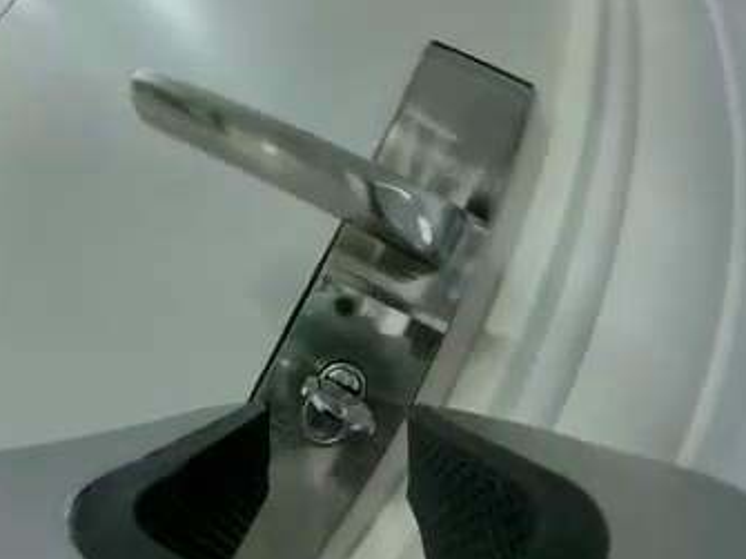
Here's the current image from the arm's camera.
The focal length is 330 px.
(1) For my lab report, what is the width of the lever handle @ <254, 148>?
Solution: approx. 2.0 cm
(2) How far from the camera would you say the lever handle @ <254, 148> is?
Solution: approx. 10.4 cm
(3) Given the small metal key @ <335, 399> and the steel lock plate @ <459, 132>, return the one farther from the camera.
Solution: the steel lock plate
